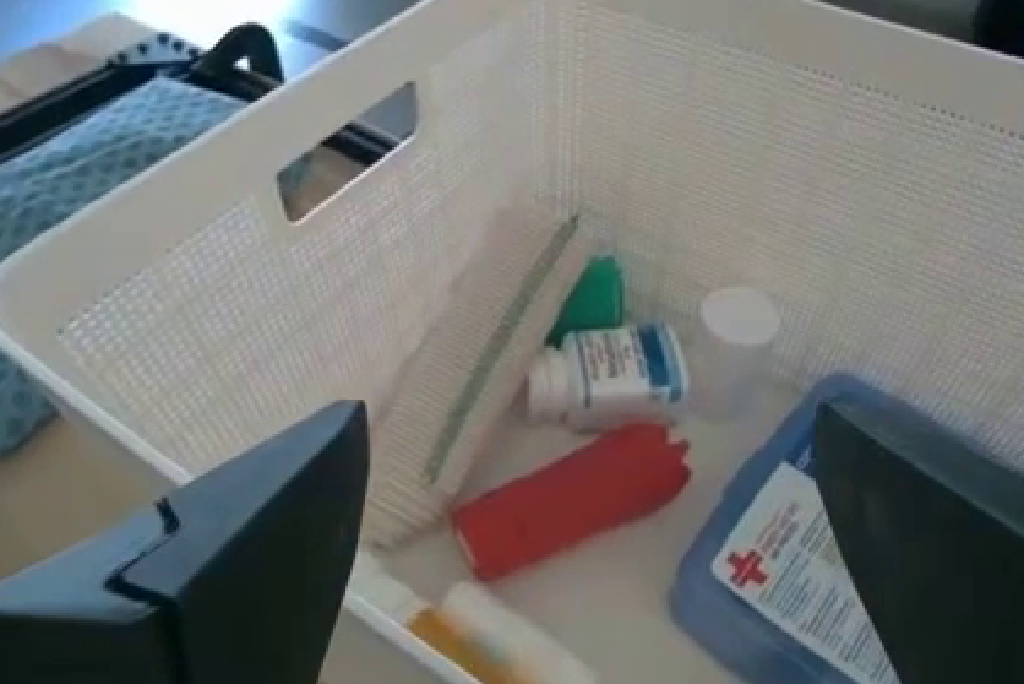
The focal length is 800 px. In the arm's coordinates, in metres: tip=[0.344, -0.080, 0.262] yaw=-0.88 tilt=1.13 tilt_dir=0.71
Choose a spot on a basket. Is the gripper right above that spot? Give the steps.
Basket: pixel (491, 163)
Going straight down, the gripper lands: below the image
Gap right in the image ~ -0.041 m
Gap up in the image ~ 0.267 m
Image right, in the arm's axes = (cos(yaw), sin(yaw)) = (cos(-0.88), sin(-0.88)) = (0.637, -0.771)
Image up, in the arm's axes = (-sin(yaw), cos(yaw)) = (0.771, 0.637)
Move = gap right * image right + gap up * image up = -0.041 * (0.637, -0.771) + 0.267 * (0.771, 0.637) = (0.180, 0.202) m
New position = tip + move = (0.344, -0.080) + (0.180, 0.202) = (0.524, 0.122) m
Distance to move = sqrt(0.180**2 + 0.202**2) = 0.271 m
Lined up (within 0.02 m)? 0.271 >= 0.02, so no
